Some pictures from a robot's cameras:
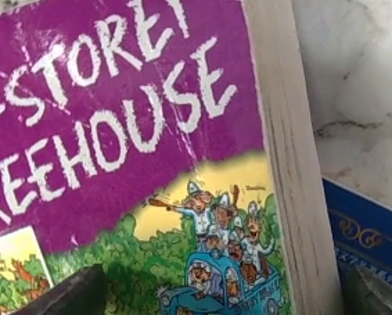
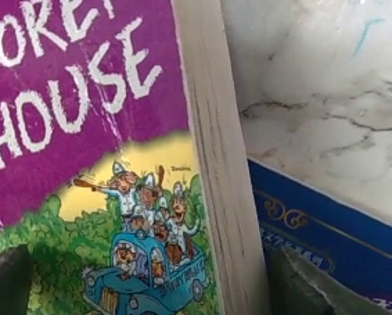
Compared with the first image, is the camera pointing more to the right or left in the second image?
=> Right.
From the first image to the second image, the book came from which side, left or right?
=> Right.
